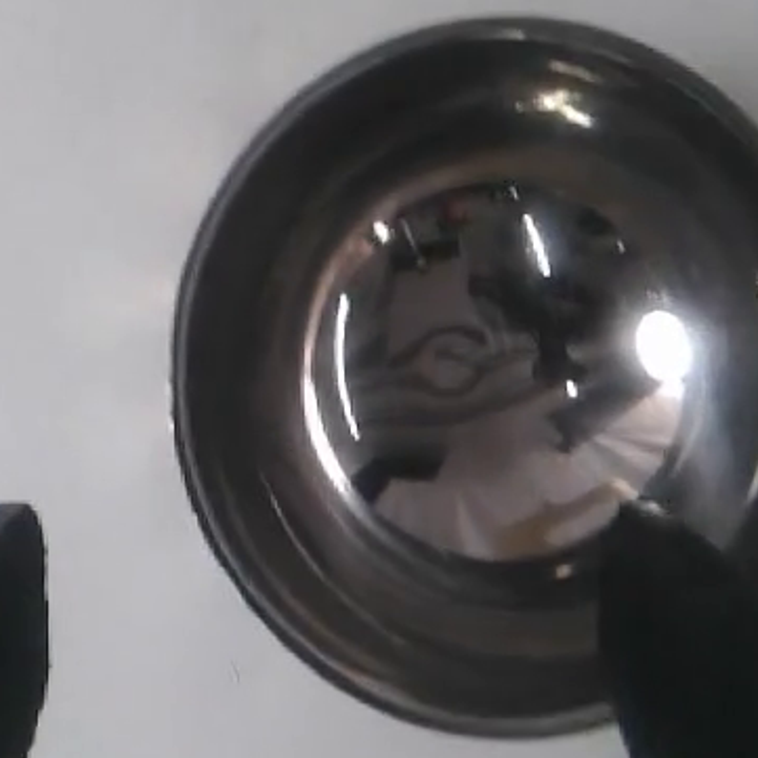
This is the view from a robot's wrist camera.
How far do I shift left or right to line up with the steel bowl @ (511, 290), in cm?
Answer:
Right 3.5 centimeters.
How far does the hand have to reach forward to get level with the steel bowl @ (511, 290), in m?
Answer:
0.079 meters.
